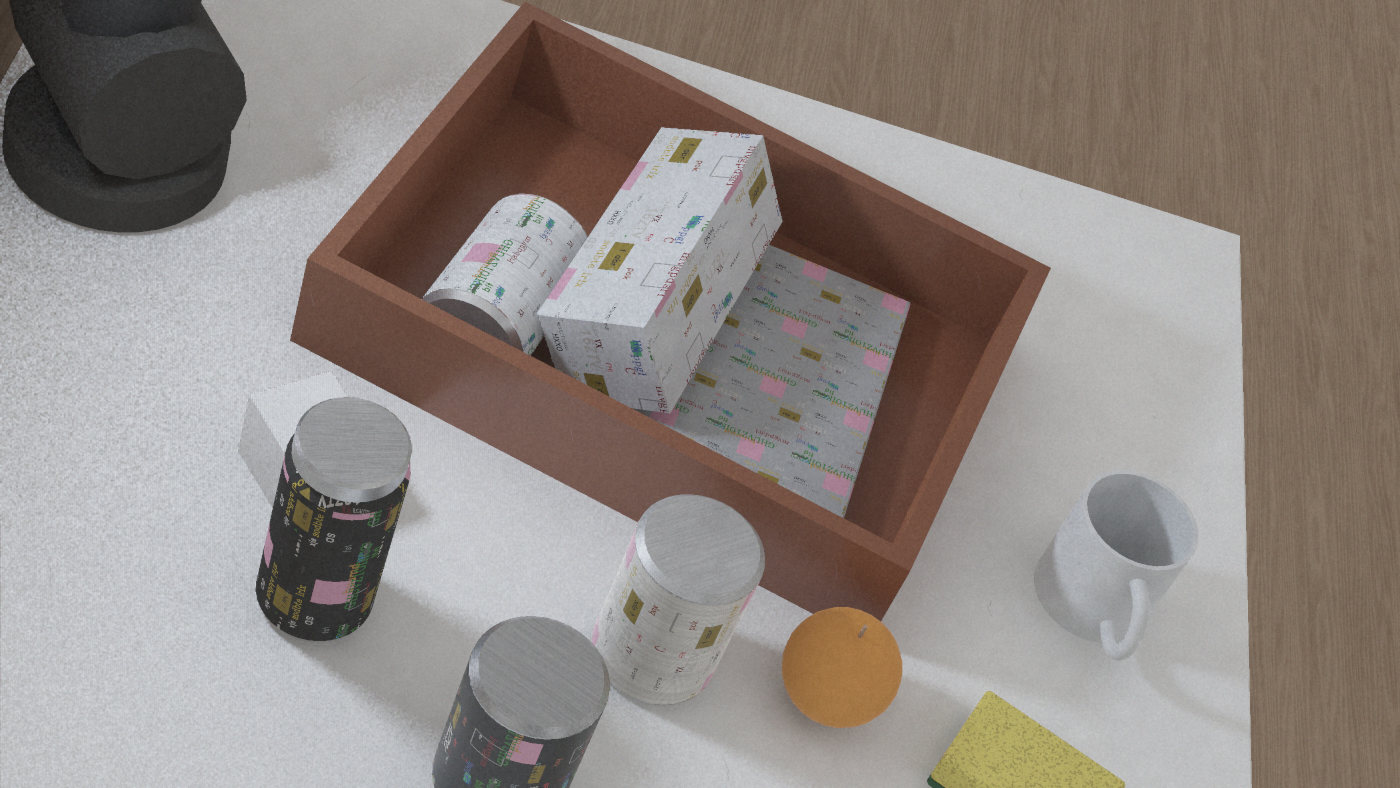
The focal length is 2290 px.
Depth-wise, the box at [663, 267] or the can at [523, 708]: which comes first?
Options: the can | the box
Answer: the can
distance from camera to the book at [794, 377]?
Options: 1.48 meters | 0.72 meters
Answer: 1.48 meters
What's the spatial distance between the book at [794, 377] and the can at [523, 708]?
Options: 0.73 meters | 0.22 meters | 0.40 meters
Answer: 0.40 meters
which is nearer, the surface at [696, 527] or the surface at [1210, 623]
Options: the surface at [696, 527] | the surface at [1210, 623]
Answer: the surface at [696, 527]
ok so the surface at [218, 38] and the surface at [1247, 432], which one is further away from the camera in this shot
Options: the surface at [218, 38] | the surface at [1247, 432]
Answer: the surface at [1247, 432]
Work out how far the surface at [665, 607] is from the camera's viewpoint.
Options: 2.81 meters | 1.87 meters | 1.24 meters
Answer: 1.24 meters
Give an estimate of the distance between the box at [663, 267] and the surface at [1247, 432].
Options: 0.66 meters | 1.31 meters | 0.33 meters | 0.16 meters
Answer: 1.31 meters
What is the depth value of the surface at [134, 184]?
Options: 0.36 meters | 0.71 meters | 1.41 meters
Answer: 1.41 meters
